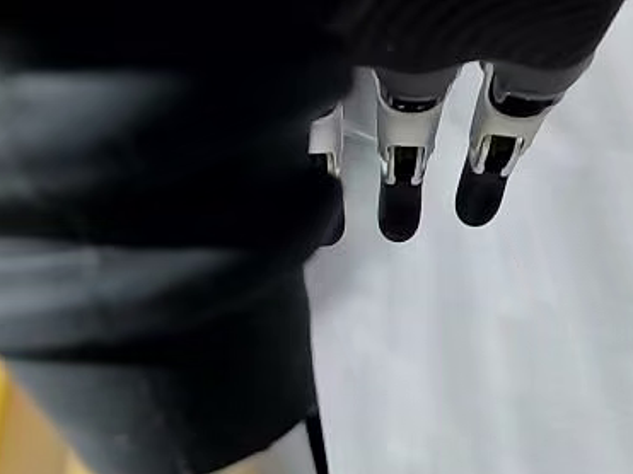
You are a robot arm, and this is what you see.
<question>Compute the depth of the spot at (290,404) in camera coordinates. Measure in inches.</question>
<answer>Approximately 2.5 inches.</answer>
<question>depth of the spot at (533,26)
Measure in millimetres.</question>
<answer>Approximately 74 millimetres.</answer>
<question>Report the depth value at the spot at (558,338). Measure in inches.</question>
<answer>Approximately 28.0 inches.</answer>
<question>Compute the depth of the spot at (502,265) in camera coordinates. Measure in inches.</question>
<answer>Approximately 33.3 inches.</answer>
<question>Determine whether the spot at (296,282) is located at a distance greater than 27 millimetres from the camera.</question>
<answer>Yes.</answer>
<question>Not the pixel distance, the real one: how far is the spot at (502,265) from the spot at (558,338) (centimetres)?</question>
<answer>Approximately 17.4 centimetres.</answer>
